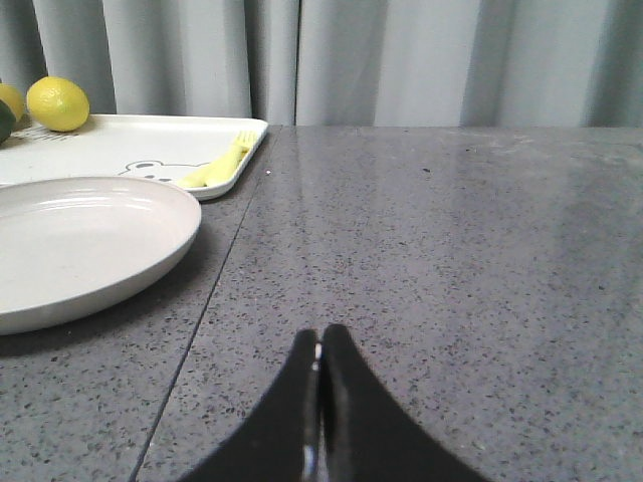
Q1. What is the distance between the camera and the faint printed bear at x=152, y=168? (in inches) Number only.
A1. 19.9

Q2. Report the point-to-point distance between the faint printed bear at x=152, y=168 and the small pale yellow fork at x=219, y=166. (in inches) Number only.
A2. 3.0

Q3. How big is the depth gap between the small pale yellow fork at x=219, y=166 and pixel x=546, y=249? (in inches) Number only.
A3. 5.1

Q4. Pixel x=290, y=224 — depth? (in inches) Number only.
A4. 15.3

